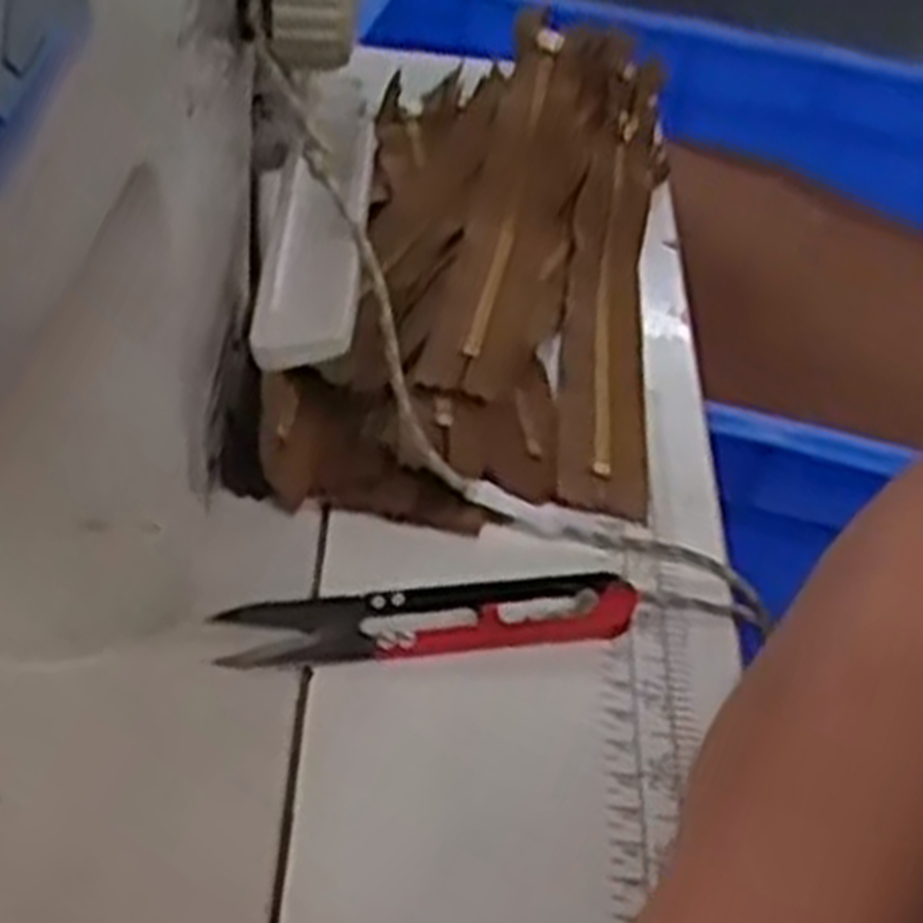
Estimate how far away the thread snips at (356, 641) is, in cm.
37.5
